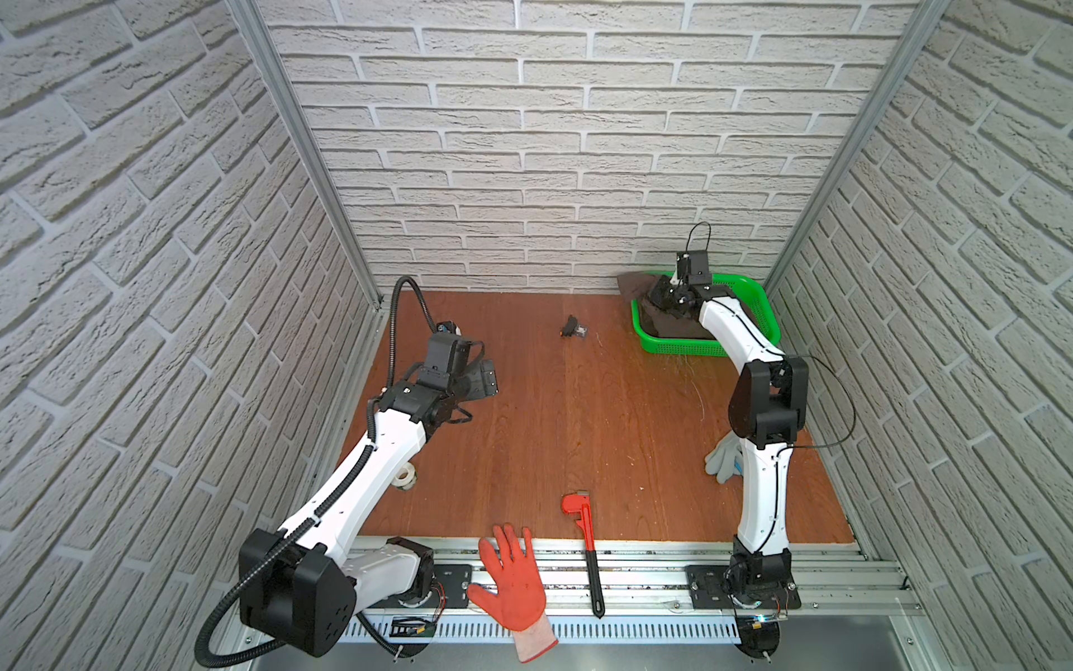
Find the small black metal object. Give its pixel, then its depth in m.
(571, 328), 1.147 m
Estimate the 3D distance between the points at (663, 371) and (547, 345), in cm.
32.2
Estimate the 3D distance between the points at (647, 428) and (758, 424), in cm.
38.1
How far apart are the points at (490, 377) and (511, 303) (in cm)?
51.2
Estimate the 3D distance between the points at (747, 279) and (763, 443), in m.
0.70
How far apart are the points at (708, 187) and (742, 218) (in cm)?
14.6
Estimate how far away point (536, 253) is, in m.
1.16
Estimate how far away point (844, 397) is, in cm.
93.2
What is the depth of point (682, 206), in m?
1.05
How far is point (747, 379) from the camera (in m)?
0.61
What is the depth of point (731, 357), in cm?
69.3
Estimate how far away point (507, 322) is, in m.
1.19
